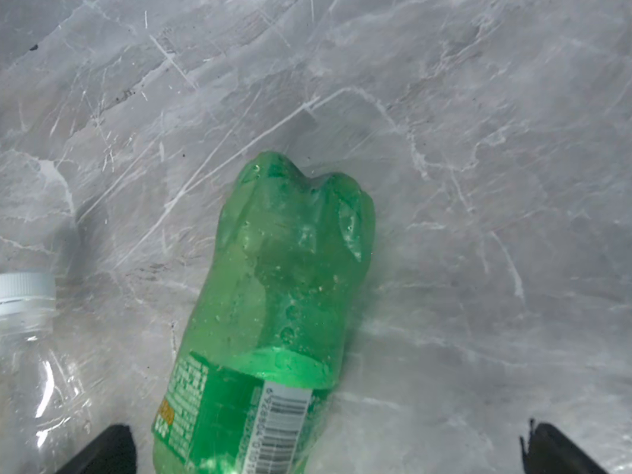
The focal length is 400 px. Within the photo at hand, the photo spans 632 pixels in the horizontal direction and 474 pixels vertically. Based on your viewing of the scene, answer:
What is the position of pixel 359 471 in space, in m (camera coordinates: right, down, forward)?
(0.019, 0.091, 0.170)

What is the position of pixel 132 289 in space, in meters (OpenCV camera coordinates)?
(-0.098, 0.026, 0.219)

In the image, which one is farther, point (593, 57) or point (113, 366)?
point (113, 366)

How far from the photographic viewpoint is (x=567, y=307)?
0.502 feet

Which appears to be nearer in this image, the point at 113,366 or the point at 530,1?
the point at 530,1

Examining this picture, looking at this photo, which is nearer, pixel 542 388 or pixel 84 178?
pixel 542 388

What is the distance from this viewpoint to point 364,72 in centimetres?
19.3

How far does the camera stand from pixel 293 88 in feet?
0.67

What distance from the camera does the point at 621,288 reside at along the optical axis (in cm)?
14.8

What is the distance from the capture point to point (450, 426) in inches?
6.34

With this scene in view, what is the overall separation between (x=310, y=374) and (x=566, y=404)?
99 mm

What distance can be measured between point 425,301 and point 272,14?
0.532 feet

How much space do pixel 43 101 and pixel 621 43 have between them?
31.9cm

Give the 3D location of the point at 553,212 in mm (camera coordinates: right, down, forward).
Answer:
(96, -9, 158)

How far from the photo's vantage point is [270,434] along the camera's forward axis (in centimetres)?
12.5

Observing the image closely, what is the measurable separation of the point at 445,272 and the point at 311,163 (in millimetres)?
79

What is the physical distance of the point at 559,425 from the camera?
0.490 feet

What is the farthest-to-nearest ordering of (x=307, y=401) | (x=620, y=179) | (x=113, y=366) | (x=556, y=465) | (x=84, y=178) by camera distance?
(x=84, y=178)
(x=113, y=366)
(x=620, y=179)
(x=307, y=401)
(x=556, y=465)

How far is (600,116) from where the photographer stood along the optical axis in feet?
0.52

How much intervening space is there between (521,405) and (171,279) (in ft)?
0.56

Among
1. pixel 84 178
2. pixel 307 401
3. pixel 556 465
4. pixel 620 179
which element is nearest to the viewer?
pixel 556 465

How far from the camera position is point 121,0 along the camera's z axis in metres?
0.25

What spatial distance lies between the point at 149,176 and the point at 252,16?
0.10 metres
